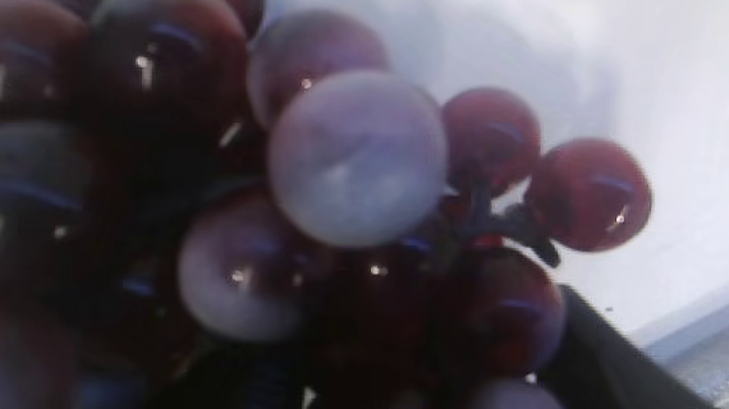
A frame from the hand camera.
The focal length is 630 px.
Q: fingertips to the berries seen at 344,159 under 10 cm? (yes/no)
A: Yes.
